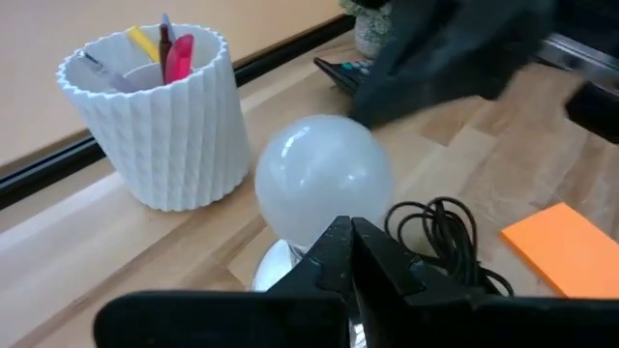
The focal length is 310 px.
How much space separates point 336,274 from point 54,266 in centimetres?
26.9

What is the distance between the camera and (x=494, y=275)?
230 millimetres

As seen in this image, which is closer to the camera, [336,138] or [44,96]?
[336,138]

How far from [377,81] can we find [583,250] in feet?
0.78

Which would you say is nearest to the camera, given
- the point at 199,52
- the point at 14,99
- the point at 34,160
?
the point at 199,52

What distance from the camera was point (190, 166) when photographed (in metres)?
0.24

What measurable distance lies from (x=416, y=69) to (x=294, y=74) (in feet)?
1.13

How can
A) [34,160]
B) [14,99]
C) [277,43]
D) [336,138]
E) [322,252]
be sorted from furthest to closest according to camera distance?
1. [277,43]
2. [14,99]
3. [34,160]
4. [336,138]
5. [322,252]

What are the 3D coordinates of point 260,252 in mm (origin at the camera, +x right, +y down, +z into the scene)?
(-41, 60, 249)

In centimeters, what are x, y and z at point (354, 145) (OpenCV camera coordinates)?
(1.7, -1.3, 13.0)

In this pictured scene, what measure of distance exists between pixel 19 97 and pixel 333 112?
1.382ft

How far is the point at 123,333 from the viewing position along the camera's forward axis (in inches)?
1.37

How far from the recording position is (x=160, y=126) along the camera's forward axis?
0.679 feet

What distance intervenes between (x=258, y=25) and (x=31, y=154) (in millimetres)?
425

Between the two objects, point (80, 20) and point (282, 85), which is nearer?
point (282, 85)

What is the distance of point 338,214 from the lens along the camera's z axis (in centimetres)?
12.6

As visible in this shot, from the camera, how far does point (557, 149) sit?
1.108 ft

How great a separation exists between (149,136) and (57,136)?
0.24m

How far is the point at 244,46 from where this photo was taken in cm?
53.0

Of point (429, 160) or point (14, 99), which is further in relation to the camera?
point (14, 99)

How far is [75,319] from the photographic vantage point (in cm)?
21.0

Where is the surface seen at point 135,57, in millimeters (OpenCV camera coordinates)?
(-150, -102, 264)

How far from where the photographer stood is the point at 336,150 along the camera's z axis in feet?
0.42
